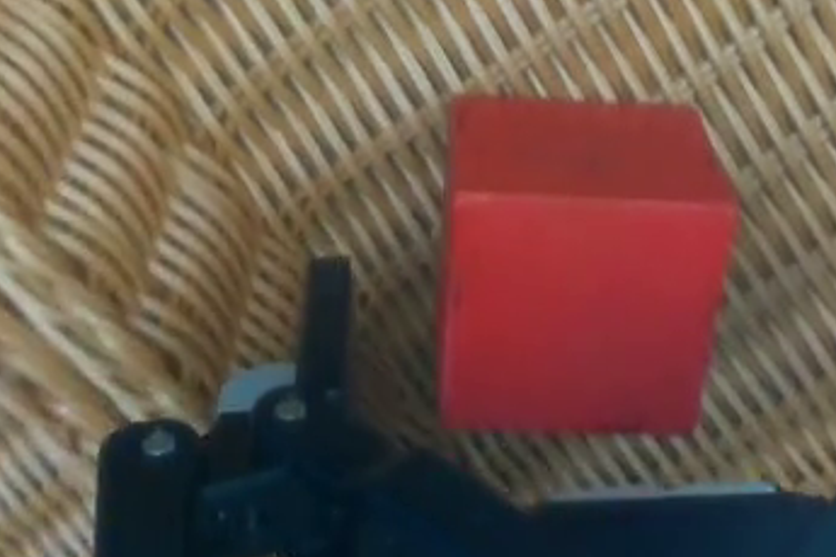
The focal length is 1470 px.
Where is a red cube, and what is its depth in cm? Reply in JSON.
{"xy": [587, 262], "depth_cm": 26.6}
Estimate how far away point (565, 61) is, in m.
0.30
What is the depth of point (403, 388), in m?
0.34
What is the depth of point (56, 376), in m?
0.28
